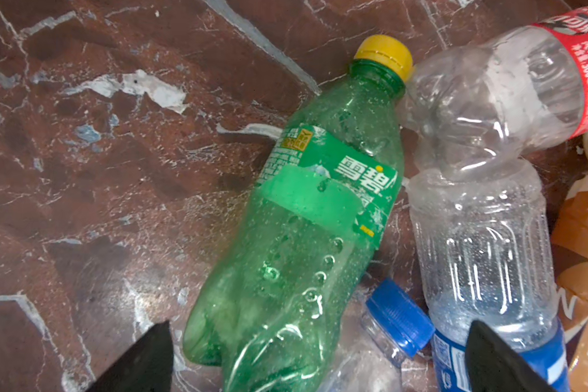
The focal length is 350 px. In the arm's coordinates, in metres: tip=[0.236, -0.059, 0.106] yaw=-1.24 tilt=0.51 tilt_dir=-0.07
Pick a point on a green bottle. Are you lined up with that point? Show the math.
Green bottle: at (263, 327)
Where the gripper would land: (292, 289)
Gap right in the image ≈ -0.011 m
Gap up in the image ≈ -0.012 m
Image right, in the arm's axes = (cos(yaw), sin(yaw)) = (cos(-1.24), sin(-1.24)) = (0.325, -0.946)
Image up, in the arm's axes = (-sin(yaw), cos(yaw)) = (0.946, 0.325)
Move = gap right × image right + gap up × image up = -0.011 × (0.325, -0.946) + (-0.012) × (0.946, 0.325) = (-0.015, 0.007) m
Goal = tip + move = (0.236, -0.059) + (-0.015, 0.007) = (0.221, -0.052) m
Distance to move = √((-0.015)² + 0.007²) = 0.017 m
Lined up (within 0.02 m)? 0.017 < 0.02, so yes
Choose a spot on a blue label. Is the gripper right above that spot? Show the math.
Blue label: at (545, 359)
Where the gripper would land: (292, 289)
Gap right in the image ≈ 0.112 m
Gap up in the image ≈ -0.037 m
Image right, in the arm's axes = (cos(yaw), sin(yaw)) = (cos(-1.24), sin(-1.24)) = (0.325, -0.946)
Image up, in the arm's axes = (-sin(yaw), cos(yaw)) = (0.946, 0.325)
Move = gap right × image right + gap up × image up = 0.112 × (0.325, -0.946) + (-0.037) × (0.946, 0.325) = (0.001, -0.118) m
Goal = tip + move = (0.236, -0.059) + (0.001, -0.118) = (0.237, -0.177) m
Distance to move = √(0.001² + (-0.118)²) = 0.118 m
Lined up (within 0.02 m)? 0.118 ≥ 0.02, so no
